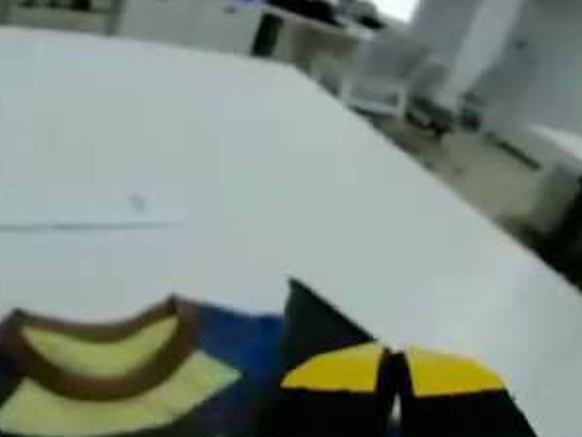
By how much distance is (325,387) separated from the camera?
90 mm

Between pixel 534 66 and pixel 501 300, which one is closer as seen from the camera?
pixel 501 300

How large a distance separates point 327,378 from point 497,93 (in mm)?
4911

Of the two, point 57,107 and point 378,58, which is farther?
point 378,58

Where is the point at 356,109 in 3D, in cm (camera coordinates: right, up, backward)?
(38.1, 64.8, -236.0)

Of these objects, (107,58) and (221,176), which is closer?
(221,176)

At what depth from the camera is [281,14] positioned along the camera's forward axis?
227.4cm

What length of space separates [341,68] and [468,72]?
213.0 centimetres

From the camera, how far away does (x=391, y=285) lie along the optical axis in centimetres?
37.4

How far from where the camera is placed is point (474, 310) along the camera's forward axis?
0.371 m

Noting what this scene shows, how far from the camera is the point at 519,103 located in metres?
3.995

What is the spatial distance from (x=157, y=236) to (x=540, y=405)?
35.0cm

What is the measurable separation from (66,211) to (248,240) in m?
0.168

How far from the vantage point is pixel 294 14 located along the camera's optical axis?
2.299m

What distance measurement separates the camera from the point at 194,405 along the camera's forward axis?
216mm

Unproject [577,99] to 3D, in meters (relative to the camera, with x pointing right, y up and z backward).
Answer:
(3.017, 1.247, -3.481)

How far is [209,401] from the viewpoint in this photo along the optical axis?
0.727 ft

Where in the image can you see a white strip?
[26,207]
